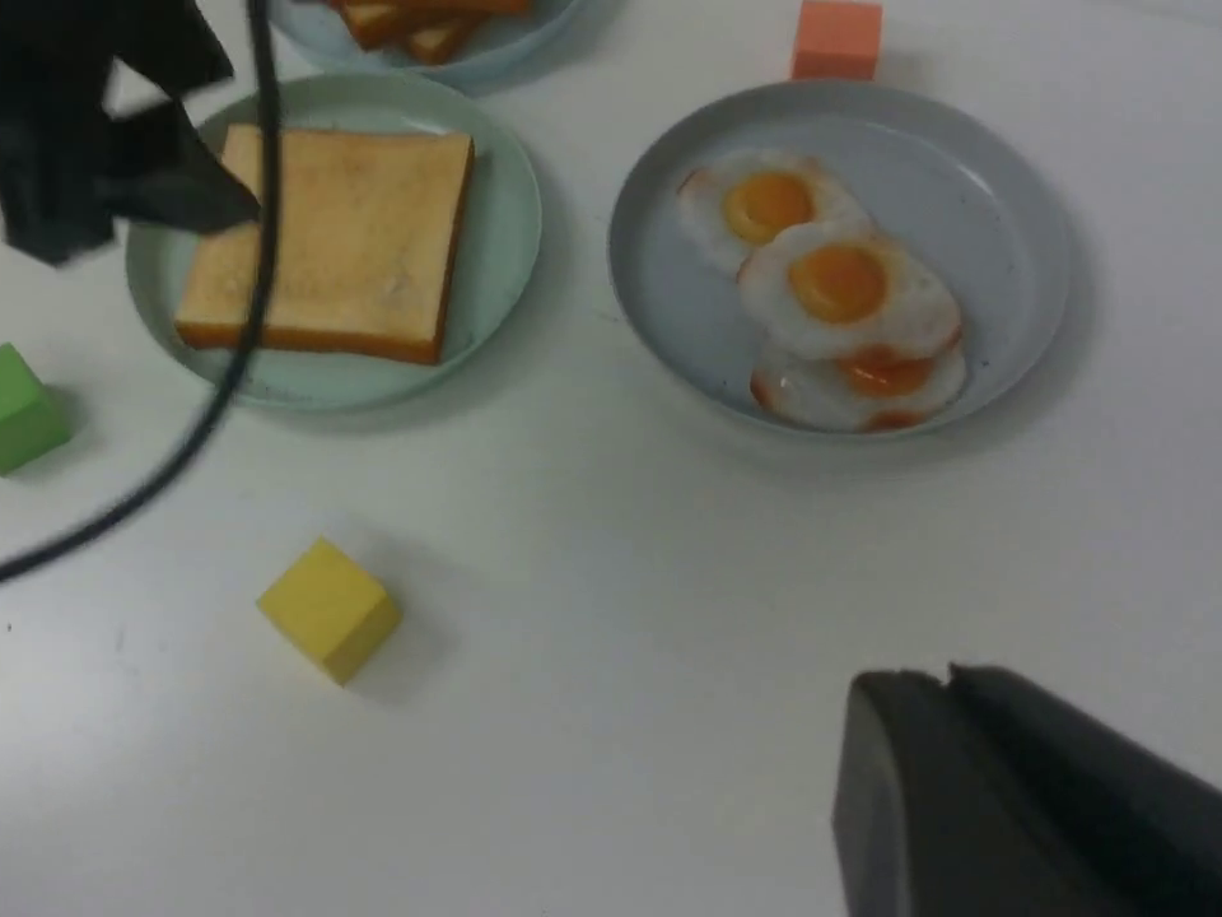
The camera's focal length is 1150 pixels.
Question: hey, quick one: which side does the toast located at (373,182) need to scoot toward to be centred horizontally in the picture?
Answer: right

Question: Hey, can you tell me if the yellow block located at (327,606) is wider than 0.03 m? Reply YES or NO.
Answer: YES

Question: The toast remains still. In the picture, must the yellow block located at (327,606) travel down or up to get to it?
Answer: up

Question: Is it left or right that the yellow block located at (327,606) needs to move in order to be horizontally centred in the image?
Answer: right

